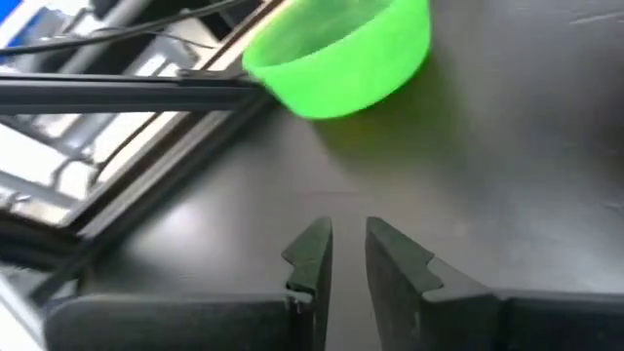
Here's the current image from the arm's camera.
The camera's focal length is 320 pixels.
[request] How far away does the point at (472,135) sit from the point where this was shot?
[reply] about 19.5 centimeters
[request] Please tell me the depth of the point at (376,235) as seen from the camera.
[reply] about 8.7 centimeters
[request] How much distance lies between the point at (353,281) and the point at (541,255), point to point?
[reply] about 9.6 centimeters
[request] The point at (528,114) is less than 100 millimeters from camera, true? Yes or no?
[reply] no
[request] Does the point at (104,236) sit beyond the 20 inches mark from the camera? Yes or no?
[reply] no
